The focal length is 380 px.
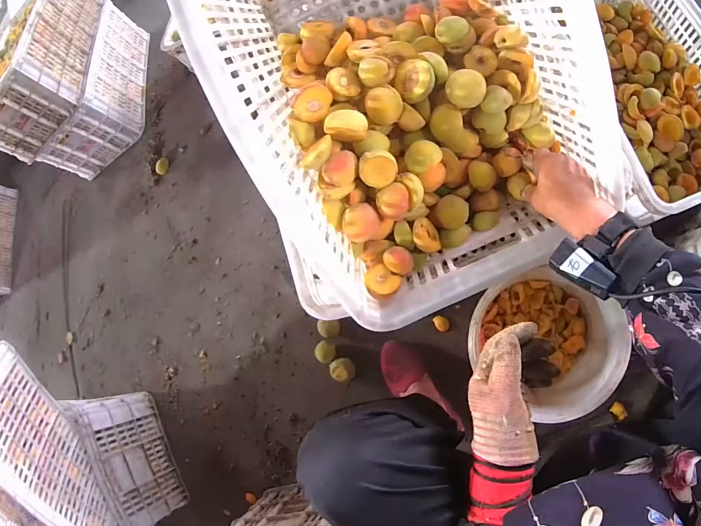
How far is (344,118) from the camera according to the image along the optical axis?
0.425 metres

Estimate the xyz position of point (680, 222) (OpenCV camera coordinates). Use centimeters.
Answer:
(71.8, -8.7, 60.8)

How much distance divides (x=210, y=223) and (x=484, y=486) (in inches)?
33.84

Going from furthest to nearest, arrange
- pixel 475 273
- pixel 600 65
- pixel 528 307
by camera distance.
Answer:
1. pixel 528 307
2. pixel 475 273
3. pixel 600 65

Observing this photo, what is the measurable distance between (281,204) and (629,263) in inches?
13.64

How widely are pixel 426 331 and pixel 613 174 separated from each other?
50.6 centimetres

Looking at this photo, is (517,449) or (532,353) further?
(532,353)

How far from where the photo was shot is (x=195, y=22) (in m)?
0.286

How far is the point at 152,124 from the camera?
1045 mm

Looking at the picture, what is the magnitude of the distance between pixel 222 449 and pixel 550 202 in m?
0.951

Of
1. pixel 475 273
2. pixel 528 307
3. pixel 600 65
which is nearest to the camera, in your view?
pixel 600 65

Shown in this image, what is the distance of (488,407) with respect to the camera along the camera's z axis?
0.305m

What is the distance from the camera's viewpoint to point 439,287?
455 mm

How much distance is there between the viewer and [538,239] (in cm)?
42.9

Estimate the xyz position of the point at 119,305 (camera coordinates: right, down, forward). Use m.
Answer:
(-0.708, 0.128, 0.989)

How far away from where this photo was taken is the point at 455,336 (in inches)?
28.98

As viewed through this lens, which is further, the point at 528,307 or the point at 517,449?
the point at 528,307

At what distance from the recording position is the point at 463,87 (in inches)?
15.92

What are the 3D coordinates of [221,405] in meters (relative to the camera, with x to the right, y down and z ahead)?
(-0.345, 0.350, 0.883)

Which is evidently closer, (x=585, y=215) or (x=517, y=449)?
(x=517, y=449)

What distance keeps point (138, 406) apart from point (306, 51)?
3.201 feet

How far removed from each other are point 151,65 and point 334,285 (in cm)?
125.8

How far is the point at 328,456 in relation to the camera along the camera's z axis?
323 mm
